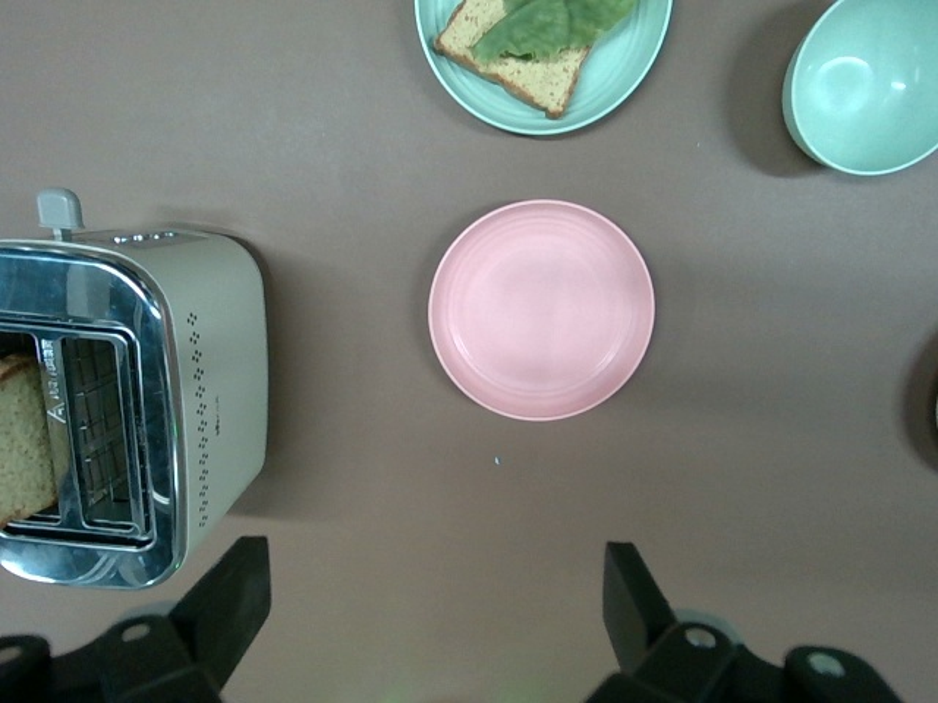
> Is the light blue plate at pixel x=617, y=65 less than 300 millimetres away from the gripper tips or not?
No.
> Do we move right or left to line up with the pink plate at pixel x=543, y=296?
Right.
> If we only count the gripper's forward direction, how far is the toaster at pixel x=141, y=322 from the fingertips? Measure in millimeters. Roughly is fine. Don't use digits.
One hundred ninety-seven millimetres.
